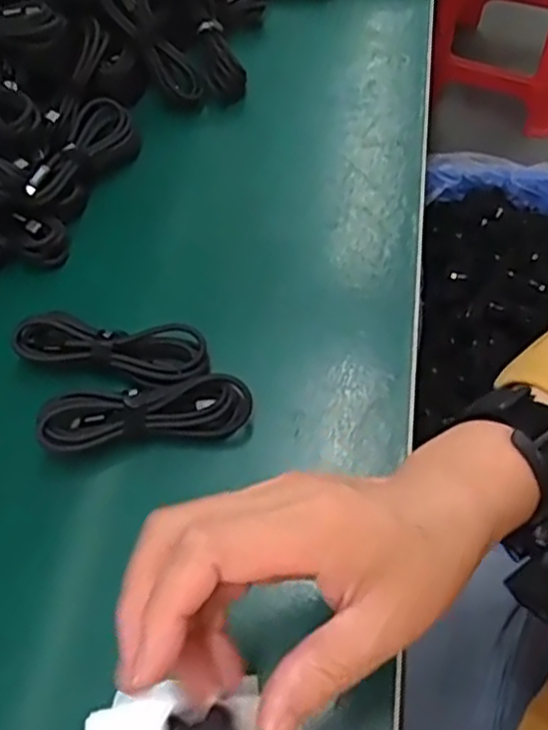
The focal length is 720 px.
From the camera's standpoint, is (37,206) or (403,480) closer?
(403,480)

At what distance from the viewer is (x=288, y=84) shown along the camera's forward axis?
567mm

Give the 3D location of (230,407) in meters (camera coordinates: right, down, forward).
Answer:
(-0.024, 0.023, 0.408)

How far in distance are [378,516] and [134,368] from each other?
0.209 meters

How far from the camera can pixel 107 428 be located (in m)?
0.404

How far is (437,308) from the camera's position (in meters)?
1.114

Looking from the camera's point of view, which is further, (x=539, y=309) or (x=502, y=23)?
(x=502, y=23)

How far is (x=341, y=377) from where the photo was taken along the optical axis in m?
0.425

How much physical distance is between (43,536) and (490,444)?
259mm

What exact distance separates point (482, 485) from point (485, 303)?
2.830 feet

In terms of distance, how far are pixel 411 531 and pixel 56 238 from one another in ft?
1.043

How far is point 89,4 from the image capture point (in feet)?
1.627

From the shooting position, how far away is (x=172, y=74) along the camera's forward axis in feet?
1.739

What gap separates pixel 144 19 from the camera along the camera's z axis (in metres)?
0.510

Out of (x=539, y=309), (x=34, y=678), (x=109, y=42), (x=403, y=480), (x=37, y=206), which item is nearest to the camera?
(x=403, y=480)

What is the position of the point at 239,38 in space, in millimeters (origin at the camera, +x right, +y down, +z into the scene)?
(-30, -277, 587)

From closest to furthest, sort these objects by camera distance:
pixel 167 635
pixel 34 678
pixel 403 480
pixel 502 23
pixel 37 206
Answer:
pixel 167 635
pixel 403 480
pixel 34 678
pixel 37 206
pixel 502 23

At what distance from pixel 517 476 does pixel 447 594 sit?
2.36 inches

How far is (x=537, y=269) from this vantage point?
1109 mm

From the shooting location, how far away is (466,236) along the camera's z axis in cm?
111.7

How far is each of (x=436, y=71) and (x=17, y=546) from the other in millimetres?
1465

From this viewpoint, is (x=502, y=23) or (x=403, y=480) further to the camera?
(x=502, y=23)

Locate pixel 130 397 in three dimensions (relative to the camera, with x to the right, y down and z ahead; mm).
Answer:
(-79, 17, 407)
